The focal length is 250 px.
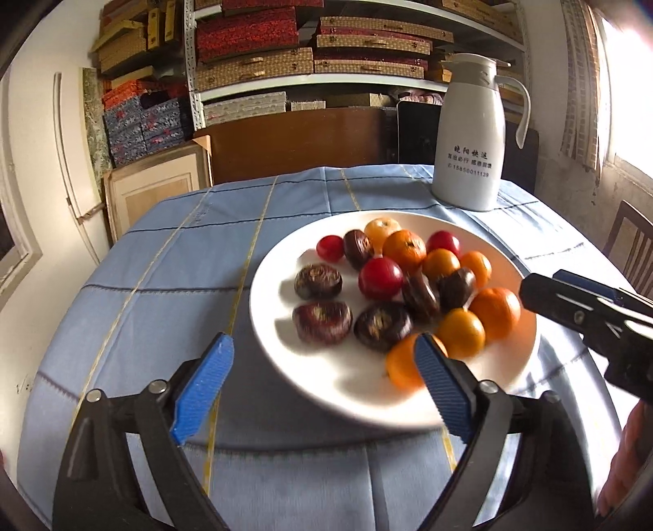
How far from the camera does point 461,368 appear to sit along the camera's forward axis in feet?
0.257

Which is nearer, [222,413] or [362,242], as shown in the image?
[222,413]

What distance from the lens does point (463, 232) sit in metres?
0.263

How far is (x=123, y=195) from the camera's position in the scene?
92.8 centimetres

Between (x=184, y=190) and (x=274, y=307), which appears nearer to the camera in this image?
(x=274, y=307)

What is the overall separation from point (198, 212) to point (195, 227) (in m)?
0.069

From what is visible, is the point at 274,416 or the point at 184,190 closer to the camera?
the point at 274,416

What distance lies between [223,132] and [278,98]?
298 millimetres

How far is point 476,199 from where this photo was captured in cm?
38.2

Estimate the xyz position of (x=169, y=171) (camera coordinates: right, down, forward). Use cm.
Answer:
(-70.7, -45.1, 94.2)

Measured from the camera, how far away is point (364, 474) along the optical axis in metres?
0.113

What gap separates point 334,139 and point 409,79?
49.7 cm

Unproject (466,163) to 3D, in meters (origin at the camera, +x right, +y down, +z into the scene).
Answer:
(0.247, -0.181, 0.355)

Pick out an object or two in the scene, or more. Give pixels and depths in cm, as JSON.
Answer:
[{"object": "white plate", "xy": [282, 347], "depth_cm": 16.7}, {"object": "brown wooden board", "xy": [302, 139], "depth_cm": 102.4}, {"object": "white thermos jug", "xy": [469, 135], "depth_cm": 32.7}, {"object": "framed panel", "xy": [155, 184], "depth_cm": 95.0}]

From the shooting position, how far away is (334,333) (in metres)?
0.174

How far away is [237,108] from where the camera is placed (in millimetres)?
938

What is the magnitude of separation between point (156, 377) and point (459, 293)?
0.856ft

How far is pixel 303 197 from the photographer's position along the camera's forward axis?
0.449 metres
